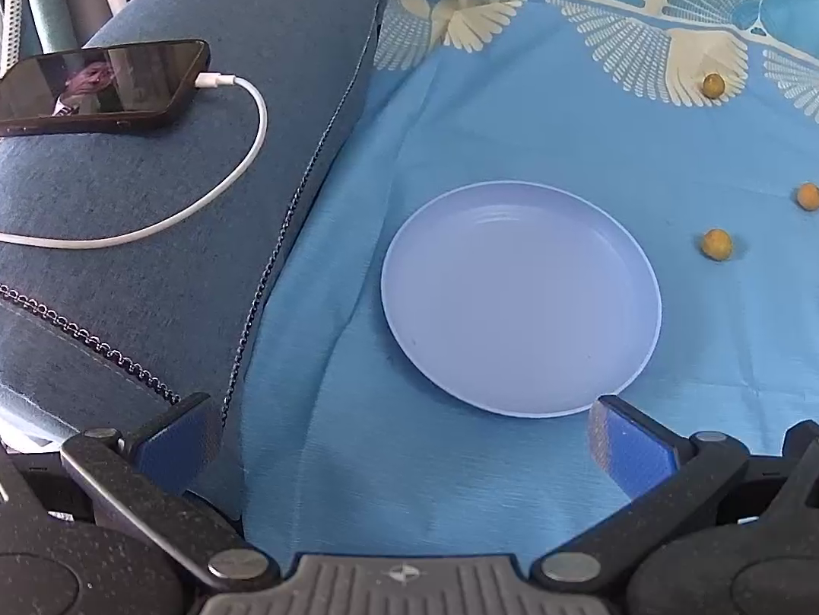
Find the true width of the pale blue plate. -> 19.1 centimetres
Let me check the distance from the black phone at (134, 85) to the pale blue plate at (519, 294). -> 28.2 centimetres
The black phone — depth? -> 28.0 centimetres
